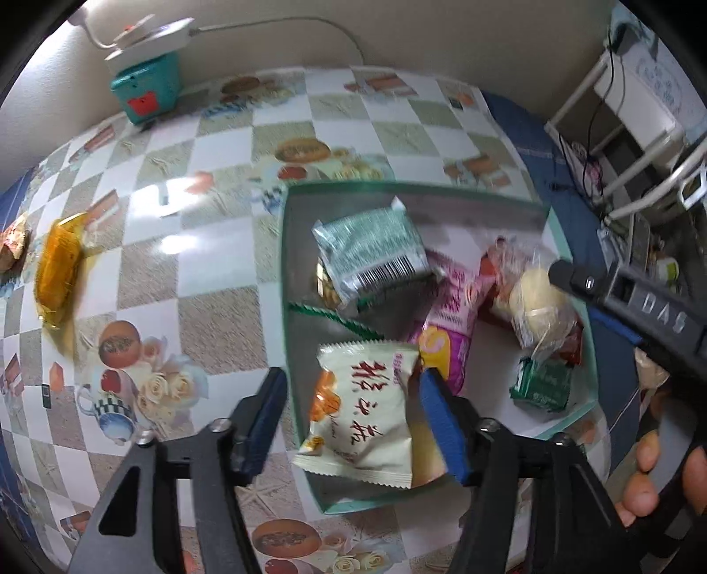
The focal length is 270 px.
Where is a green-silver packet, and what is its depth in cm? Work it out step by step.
Pixel: (371, 252)
Edge pixels: (324, 270), (416, 228)
Span in pixels = √((416 − 324)² + (270 − 228)²) = 101 px
Physical span ≈ 6.4 cm
Depth = focal length × physical span / span in pixels = 270 × 6.4 / 101 = 17.1 cm
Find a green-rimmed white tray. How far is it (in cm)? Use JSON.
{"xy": [285, 265], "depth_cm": 17.5}
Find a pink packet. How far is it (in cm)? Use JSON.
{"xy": [446, 327], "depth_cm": 16.3}
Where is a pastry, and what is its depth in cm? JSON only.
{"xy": [537, 300], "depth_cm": 15.3}
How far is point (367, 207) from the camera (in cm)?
21.6
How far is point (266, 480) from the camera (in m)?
0.156
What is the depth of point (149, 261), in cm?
18.0
